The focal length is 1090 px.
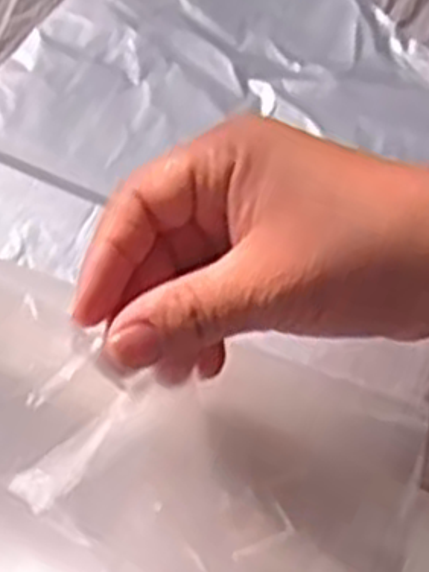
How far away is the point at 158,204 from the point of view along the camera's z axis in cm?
31.4

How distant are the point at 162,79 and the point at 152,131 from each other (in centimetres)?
2.7

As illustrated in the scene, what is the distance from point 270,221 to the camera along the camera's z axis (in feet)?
0.995

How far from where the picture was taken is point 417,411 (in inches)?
14.08

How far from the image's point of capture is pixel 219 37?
462 millimetres

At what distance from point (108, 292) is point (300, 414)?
80 millimetres

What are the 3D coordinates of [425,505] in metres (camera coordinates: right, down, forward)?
(0.062, 0.064, 0.344)

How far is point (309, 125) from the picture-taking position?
1.449ft

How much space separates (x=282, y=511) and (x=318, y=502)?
0.011 m

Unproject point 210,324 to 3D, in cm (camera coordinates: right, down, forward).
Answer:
(-0.1, 1.0, 30.6)

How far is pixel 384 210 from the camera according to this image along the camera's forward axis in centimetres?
30.0

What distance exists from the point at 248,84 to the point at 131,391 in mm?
181

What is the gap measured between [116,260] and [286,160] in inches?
2.22

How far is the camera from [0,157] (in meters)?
0.430

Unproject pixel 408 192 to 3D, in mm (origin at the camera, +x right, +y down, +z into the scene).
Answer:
(53, -26, 306)

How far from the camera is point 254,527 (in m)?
0.338

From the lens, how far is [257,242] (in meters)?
0.303
